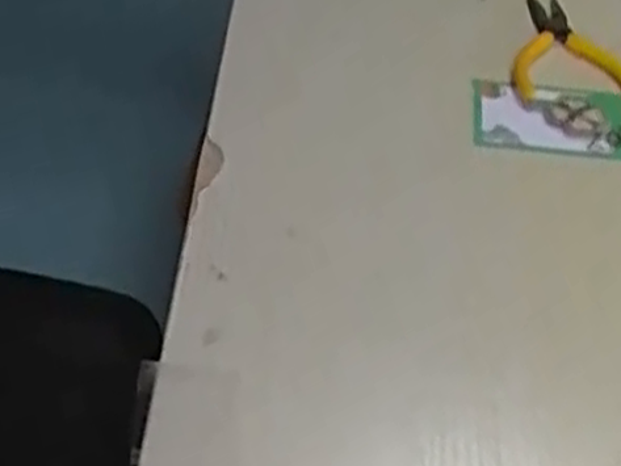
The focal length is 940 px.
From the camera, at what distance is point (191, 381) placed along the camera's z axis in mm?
393

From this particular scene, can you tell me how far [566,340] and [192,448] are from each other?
0.561 ft

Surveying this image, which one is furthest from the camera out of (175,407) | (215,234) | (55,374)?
(55,374)

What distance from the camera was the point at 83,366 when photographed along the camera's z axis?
752 millimetres

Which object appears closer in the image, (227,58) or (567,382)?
(567,382)

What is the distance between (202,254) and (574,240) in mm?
185

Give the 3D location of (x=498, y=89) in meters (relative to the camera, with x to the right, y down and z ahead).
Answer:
(0.113, -0.086, 0.564)

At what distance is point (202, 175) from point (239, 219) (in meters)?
0.041

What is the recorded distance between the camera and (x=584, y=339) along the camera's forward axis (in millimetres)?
420

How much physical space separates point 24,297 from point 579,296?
46.8 centimetres

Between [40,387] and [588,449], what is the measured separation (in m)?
0.492

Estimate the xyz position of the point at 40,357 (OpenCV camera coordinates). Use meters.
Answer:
(-0.212, 0.098, 0.746)

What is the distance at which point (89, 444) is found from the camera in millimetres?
759

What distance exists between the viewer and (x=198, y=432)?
37.8 centimetres

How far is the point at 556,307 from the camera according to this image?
43.3 cm

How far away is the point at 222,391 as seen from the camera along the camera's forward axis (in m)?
0.390

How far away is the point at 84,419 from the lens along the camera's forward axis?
0.756 meters

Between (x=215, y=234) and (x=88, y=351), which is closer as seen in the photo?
(x=215, y=234)

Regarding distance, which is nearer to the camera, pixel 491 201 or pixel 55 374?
pixel 491 201

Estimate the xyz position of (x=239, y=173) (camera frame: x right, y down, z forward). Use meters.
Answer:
(-0.037, -0.031, 0.489)

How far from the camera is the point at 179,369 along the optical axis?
1.300ft

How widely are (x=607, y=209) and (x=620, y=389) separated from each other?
120 millimetres

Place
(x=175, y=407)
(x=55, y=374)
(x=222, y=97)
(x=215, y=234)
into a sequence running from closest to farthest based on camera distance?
(x=175, y=407) → (x=215, y=234) → (x=222, y=97) → (x=55, y=374)
